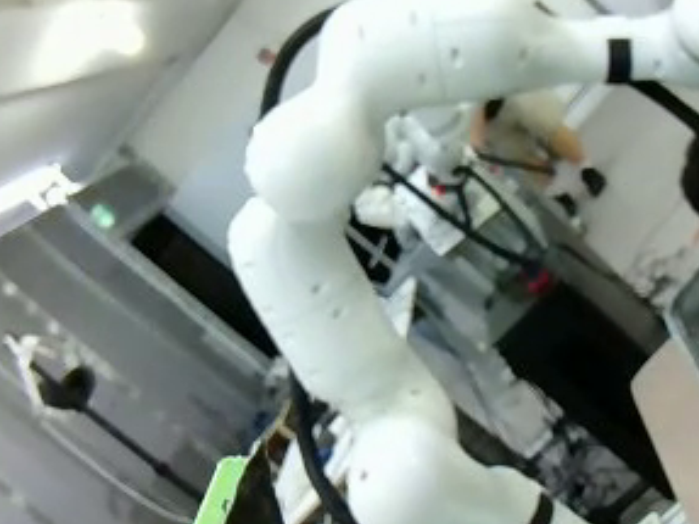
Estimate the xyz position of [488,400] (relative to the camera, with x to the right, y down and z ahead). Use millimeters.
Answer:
(474, 484, 3047)

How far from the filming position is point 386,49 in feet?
2.388

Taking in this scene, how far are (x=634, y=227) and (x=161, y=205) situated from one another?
10.216 ft

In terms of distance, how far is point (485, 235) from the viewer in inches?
83.68

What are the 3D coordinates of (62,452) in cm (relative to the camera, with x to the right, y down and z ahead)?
(-128.6, 83.8, 377.6)

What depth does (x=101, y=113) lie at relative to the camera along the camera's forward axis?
4938mm

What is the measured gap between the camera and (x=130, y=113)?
5456 mm

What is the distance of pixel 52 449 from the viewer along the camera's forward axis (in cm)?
375.8

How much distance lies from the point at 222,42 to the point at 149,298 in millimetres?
1735

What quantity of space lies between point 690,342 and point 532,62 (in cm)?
34.7

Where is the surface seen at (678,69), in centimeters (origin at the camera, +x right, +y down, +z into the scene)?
(29.2, -17.3, 75.0)

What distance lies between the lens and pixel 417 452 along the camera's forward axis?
2.774 feet

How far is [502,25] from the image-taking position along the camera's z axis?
2.391 feet

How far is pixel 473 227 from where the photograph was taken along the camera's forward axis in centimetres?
214.1

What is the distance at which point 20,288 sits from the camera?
14.321 feet
